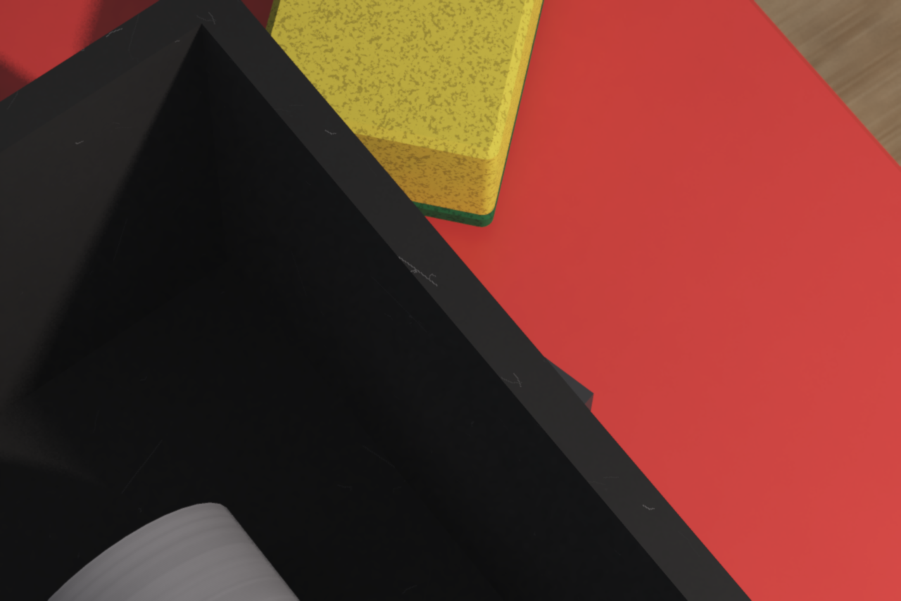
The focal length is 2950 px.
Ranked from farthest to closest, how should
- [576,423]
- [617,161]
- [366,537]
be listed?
[617,161], [366,537], [576,423]

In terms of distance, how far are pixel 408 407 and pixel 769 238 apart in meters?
0.123

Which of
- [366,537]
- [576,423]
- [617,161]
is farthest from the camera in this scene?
[617,161]

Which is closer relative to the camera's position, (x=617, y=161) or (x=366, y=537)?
(x=366, y=537)

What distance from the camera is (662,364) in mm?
722

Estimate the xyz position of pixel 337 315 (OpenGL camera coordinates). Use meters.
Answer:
(-0.026, -0.003, -0.668)

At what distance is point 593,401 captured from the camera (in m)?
0.718

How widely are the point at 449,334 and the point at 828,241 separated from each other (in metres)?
0.167

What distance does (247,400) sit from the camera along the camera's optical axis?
28.04 inches

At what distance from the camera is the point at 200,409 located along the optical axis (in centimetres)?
71.1

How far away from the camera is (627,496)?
0.579 meters

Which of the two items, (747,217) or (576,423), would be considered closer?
(576,423)

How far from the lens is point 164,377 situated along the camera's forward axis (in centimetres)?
71.4

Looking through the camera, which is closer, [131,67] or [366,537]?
[131,67]

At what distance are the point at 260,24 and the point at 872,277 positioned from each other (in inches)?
7.49

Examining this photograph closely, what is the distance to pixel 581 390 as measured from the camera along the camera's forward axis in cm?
70.1

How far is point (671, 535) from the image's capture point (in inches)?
22.67

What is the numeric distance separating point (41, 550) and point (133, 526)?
0.022 meters

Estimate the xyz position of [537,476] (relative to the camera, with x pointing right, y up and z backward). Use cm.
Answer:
(1.8, -3.6, -60.8)

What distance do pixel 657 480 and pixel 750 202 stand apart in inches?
3.12

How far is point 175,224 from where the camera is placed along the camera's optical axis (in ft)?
2.266

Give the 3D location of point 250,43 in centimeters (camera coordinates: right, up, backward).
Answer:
(-4.2, 5.4, -62.0)
